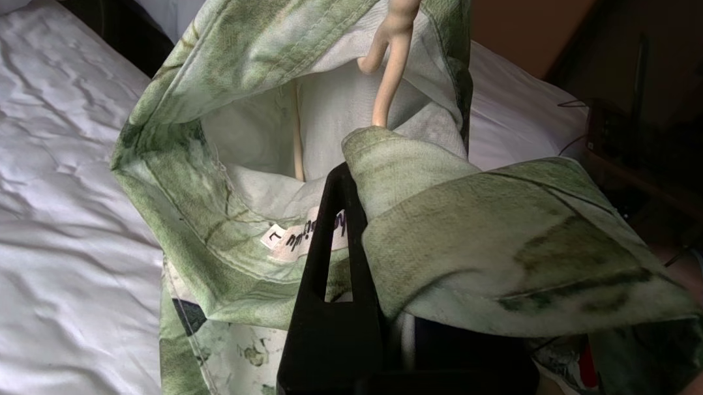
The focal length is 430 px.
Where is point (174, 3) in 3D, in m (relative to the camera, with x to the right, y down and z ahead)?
(-0.588, -0.643, 1.342)

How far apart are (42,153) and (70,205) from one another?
0.11 m

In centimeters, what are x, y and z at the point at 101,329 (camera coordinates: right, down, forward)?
(-24.4, 12.9, 39.6)

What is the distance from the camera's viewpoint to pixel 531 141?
112.0 centimetres

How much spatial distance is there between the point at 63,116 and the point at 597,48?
2461 millimetres

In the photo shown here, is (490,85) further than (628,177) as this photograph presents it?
Yes

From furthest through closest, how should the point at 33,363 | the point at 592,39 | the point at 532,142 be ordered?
1. the point at 592,39
2. the point at 532,142
3. the point at 33,363

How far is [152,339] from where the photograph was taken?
0.40 meters

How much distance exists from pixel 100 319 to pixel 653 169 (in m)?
0.95

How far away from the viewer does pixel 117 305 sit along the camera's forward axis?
16.45 inches

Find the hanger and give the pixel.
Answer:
[393,32]

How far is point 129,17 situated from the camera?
1.44 m

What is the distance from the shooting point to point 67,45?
0.77 m

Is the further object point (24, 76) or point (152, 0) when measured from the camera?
point (152, 0)

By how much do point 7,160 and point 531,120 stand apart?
1.20 metres

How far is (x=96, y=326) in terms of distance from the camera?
1.296ft

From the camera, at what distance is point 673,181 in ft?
2.66

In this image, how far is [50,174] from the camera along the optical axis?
518 mm
